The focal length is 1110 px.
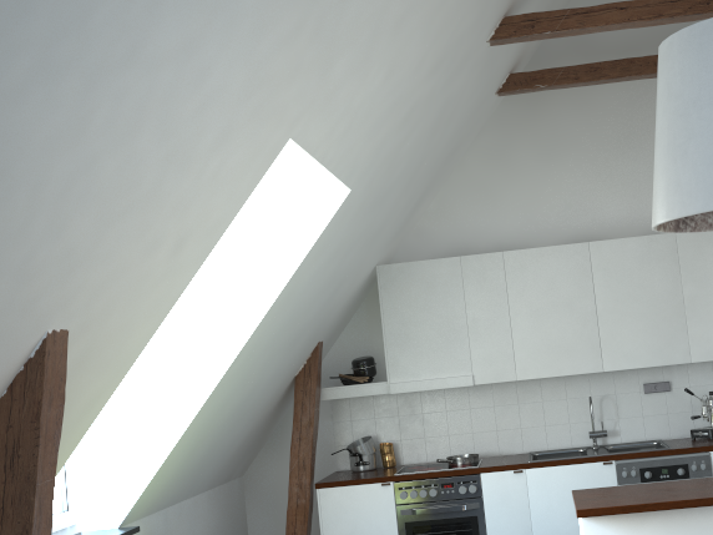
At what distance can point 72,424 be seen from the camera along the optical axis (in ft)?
14.0

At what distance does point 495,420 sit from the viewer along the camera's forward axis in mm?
8053

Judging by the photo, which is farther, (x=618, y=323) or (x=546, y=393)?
(x=546, y=393)

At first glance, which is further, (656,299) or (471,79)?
(656,299)

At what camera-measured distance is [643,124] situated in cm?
804

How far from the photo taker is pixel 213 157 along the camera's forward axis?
3836 mm

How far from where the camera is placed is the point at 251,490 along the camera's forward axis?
832cm

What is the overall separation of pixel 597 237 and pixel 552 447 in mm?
1567

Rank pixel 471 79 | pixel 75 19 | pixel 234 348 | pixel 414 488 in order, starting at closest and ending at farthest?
1. pixel 75 19
2. pixel 234 348
3. pixel 471 79
4. pixel 414 488

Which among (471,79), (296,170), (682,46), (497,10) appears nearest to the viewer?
(682,46)

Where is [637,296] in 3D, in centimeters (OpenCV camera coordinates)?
(194, 20, 751)

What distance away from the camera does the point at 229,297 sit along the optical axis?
590 centimetres

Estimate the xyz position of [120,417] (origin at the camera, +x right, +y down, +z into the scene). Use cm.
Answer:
(-124, 79, 595)

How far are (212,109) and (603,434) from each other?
5.08 m

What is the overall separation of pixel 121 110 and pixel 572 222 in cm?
551

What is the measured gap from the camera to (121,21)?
275 cm

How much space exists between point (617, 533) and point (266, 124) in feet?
8.05

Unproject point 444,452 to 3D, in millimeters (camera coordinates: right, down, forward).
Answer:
(647, 1355, 8096)

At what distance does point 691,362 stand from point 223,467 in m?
3.24

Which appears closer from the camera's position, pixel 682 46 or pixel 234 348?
pixel 682 46

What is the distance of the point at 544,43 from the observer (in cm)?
820

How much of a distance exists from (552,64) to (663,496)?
408 cm

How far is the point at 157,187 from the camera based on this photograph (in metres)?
3.57
